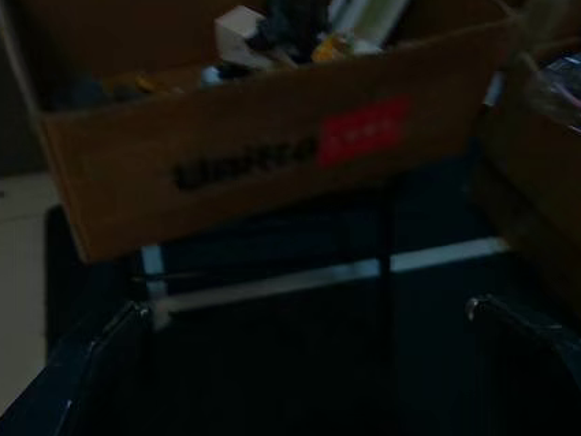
Of the pair the cardboard box seen at x=239, y=166 and the point at x=554, y=120, the one farther out is the point at x=554, y=120.
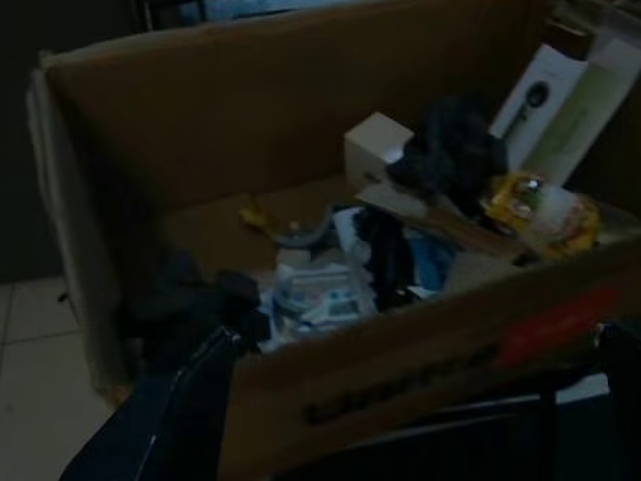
Of the pair the point at x=314, y=205 and the white carton seen at x=552, y=94, the one farther out is the point at x=314, y=205.
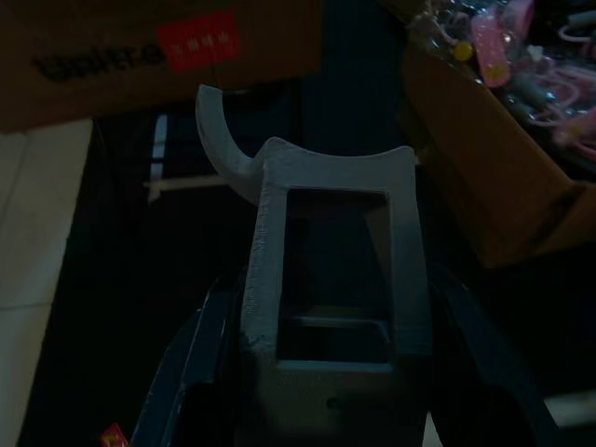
Of the pair the point at x=441, y=47 and the point at x=413, y=129, the one farther out is the point at x=413, y=129.
